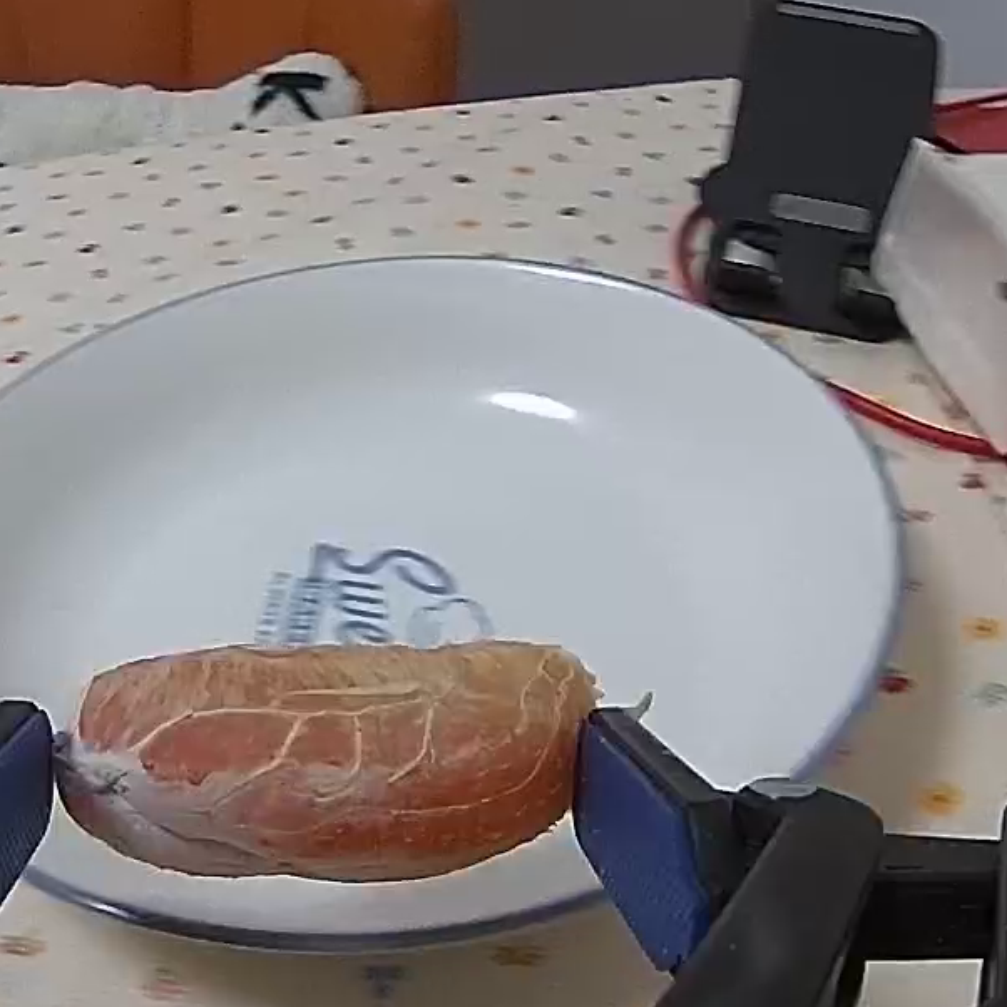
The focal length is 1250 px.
For someone behind the camera facing the same way, is the peeled pomelo segment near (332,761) on their left-hand side?
Options: no | yes
yes

In standard image coordinates, is the x value of the peeled pomelo segment less than half the image width?
Options: yes | no
yes

